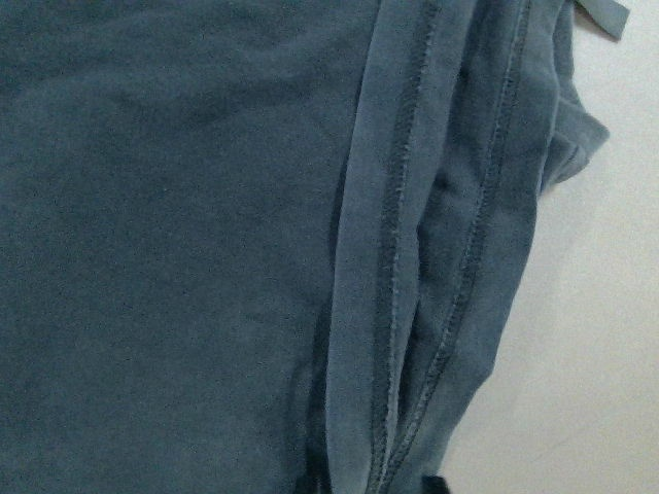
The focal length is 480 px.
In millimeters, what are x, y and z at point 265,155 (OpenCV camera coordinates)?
(-24, -33, 173)

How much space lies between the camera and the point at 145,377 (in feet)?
0.513

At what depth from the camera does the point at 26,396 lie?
0.151 metres

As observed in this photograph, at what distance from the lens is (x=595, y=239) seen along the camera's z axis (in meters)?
0.198

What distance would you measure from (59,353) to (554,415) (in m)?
0.183

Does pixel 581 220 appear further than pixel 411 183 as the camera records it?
Yes

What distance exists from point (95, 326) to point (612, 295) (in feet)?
0.653

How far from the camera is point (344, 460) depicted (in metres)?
0.155

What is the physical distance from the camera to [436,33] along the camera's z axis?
0.587 feet

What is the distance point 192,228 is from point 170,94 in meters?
0.047

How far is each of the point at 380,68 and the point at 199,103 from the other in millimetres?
68

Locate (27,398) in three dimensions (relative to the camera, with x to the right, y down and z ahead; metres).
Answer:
(-0.097, 0.049, 0.151)

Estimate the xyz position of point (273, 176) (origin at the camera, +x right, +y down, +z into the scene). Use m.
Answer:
(-0.021, -0.025, 0.173)

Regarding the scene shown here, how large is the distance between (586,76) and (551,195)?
55 millimetres

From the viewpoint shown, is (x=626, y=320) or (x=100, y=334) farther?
(x=626, y=320)

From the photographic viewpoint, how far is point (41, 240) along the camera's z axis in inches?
6.15

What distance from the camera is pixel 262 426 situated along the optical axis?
15.9 centimetres

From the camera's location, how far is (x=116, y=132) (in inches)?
6.39

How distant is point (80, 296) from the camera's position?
0.157 metres

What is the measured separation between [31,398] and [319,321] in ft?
0.314
